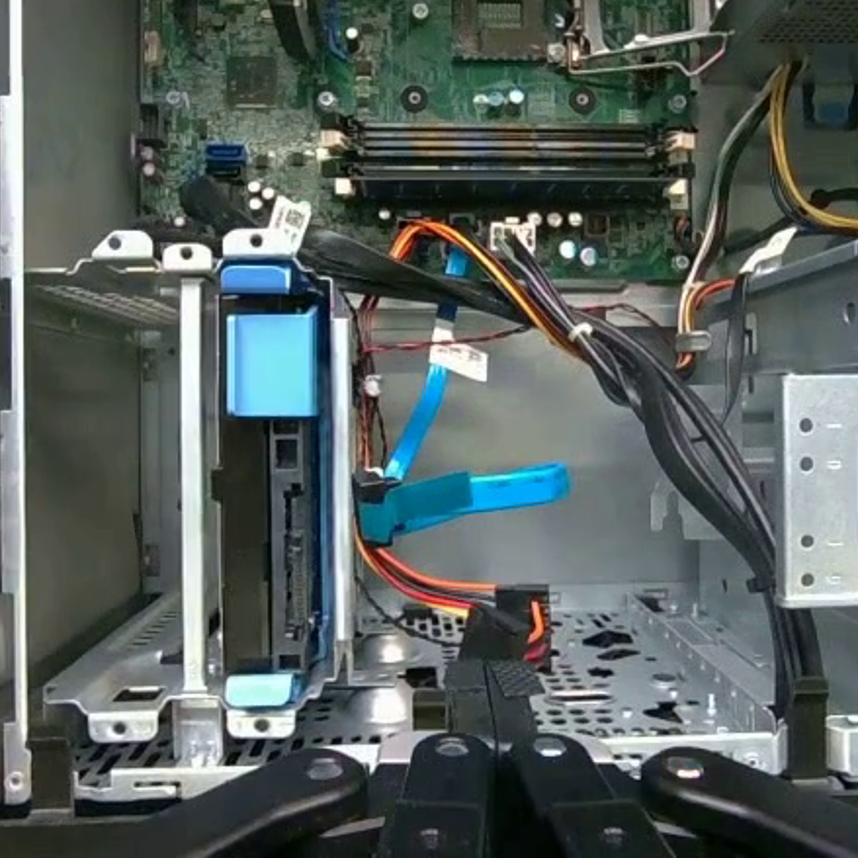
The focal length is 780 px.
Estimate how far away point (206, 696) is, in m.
0.199
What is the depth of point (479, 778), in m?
0.102
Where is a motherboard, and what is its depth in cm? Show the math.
Location: (370, 71)
Endpoints: (143, 102), (692, 102)
Size in the image = 692 - 143 = 549 px
Actual size: about 24.2 cm
Depth = focal length * actual size / size in the image = 780 * 24.2 / 549 = 34.4 cm
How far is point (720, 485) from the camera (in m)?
0.241
